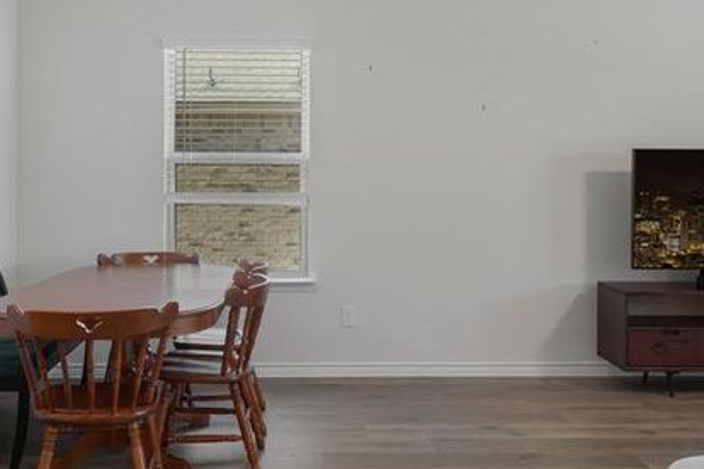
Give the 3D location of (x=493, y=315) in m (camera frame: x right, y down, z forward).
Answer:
(0.92, 0.52, 5.48)

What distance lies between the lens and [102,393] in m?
3.16

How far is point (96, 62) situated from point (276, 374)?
2.34 m

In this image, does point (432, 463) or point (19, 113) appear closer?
point (432, 463)

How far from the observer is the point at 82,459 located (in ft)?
12.1

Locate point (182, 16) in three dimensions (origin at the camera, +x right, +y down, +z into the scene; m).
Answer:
(-1.10, -1.42, 5.20)

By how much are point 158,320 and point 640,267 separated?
341 centimetres

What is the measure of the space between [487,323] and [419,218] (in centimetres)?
82

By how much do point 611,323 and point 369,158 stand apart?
5.97 feet

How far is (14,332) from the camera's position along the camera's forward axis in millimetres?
2840

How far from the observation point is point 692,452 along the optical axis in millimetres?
3972

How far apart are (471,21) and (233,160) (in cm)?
181

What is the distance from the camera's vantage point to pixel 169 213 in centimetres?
533

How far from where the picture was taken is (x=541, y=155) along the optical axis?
543cm

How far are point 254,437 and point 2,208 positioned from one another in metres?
2.31

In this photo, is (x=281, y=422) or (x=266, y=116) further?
(x=266, y=116)

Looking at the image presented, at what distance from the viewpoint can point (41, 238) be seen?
5235 mm

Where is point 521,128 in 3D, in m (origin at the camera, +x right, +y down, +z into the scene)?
(1.10, -0.71, 5.41)

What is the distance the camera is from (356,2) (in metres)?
5.27

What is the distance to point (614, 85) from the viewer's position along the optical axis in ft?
17.8

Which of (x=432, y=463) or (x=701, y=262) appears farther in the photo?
(x=701, y=262)
